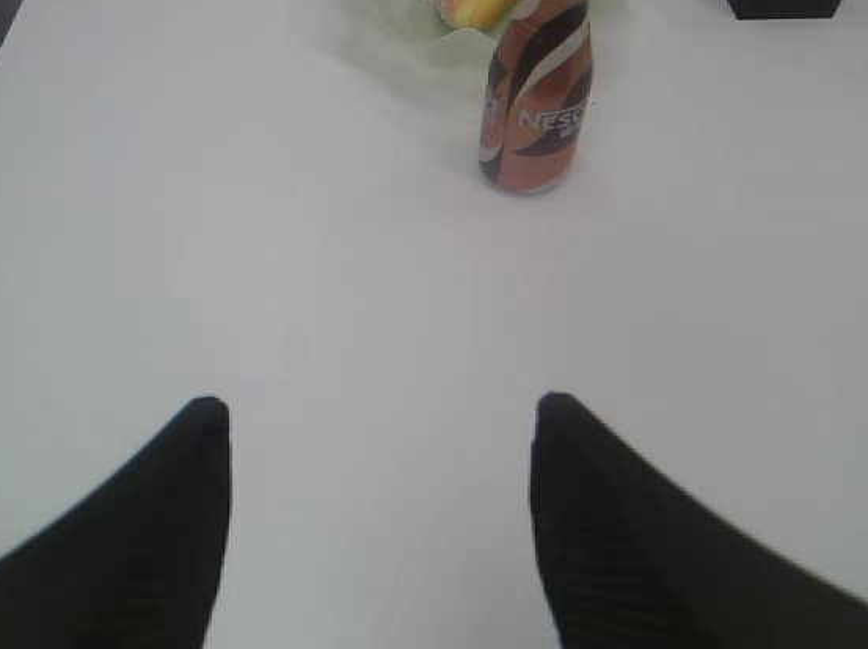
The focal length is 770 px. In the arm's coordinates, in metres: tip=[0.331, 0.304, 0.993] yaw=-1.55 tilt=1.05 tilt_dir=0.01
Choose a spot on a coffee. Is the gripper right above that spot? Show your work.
Coffee: pixel (542, 69)
Spot straight below the gripper: below the image
Offset right in the image ≈ 0.090 m
Offset up in the image ≈ 0.275 m
Image right, in the arm's axes = (cos(yaw), sin(yaw)) = (cos(-1.55), sin(-1.55)) = (0.021, -1.000)
Image up, in the arm's axes = (-sin(yaw), cos(yaw)) = (1.000, 0.021)
Move = offset right * image right + offset up * image up = 0.090 * (0.021, -1.000) + 0.275 * (1.000, 0.021) = (0.277, -0.084) m
Target = tip + move = (0.331, 0.304) + (0.277, -0.084) = (0.608, 0.220) m
Length of the move = sqrt(0.277^2 + (-0.084)^2) = 0.289 m
Lined up (within 0.02 m)? 0.289 >= 0.02, so no
